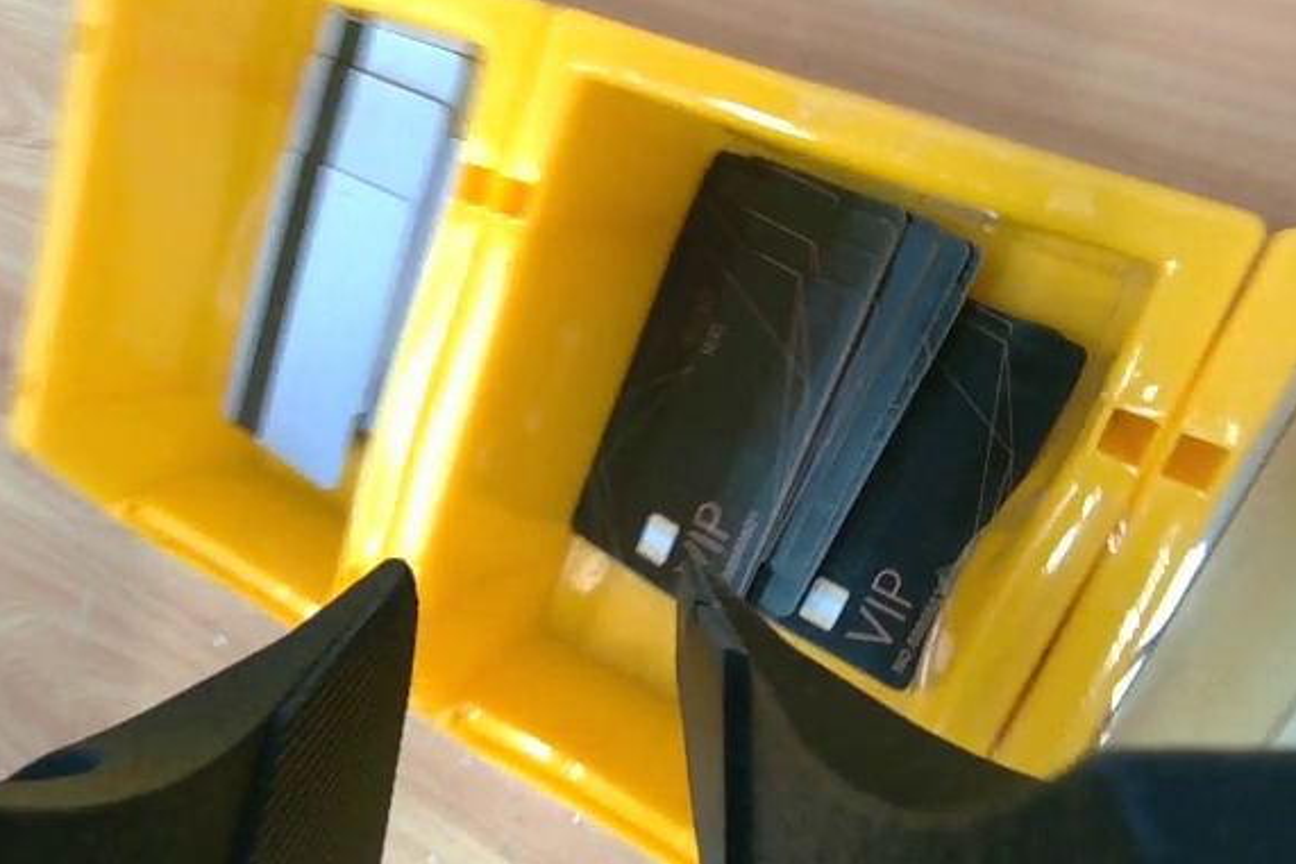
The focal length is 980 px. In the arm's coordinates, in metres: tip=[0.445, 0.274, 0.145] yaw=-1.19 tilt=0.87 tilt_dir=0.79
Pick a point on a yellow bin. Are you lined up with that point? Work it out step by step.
Yellow bin: at (611, 107)
Spot straight below the gripper: (733, 509)
Offset right in the picture ≈ -0.009 m
Offset up in the picture ≈ 0.083 m
Picture right, in the arm's axes = (cos(yaw), sin(yaw)) = (cos(-1.19), sin(-1.19)) = (0.372, -0.928)
Picture up, in the arm's axes = (-sin(yaw), cos(yaw)) = (0.928, 0.372)
Move = offset right × picture right + offset up × picture up = -0.009 × (0.372, -0.928) + 0.083 × (0.928, 0.372) = (0.074, 0.039) m
Goal = tip + move = (0.445, 0.274) + (0.074, 0.039) = (0.519, 0.313) m
Distance to move = √(0.074² + 0.039²) = 0.084 m
Lined up (within 0.02 m)? 0.084 ≥ 0.02, so no
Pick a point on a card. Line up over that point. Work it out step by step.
Card: at (992, 395)
Spot straight below the gripper: (733, 509)
Offset right in the picture ≈ 0.057 m
Offset up in the picture ≈ 0.029 m
Picture right, in the arm's axes = (cos(yaw), sin(yaw)) = (cos(-1.19), sin(-1.19)) = (0.372, -0.928)
Picture up, in the arm's axes = (-sin(yaw), cos(yaw)) = (0.928, 0.372)
Move = offset right × picture right + offset up × picture up = 0.057 × (0.372, -0.928) + 0.029 × (0.928, 0.372) = (0.048, -0.042) m
Goal = tip + move = (0.445, 0.274) + (0.048, -0.042) = (0.493, 0.232) m
Distance to move = √(0.048² + (-0.042)²) = 0.064 m
Already lined up (within 0.02 m)? 0.064 ≥ 0.02, so no
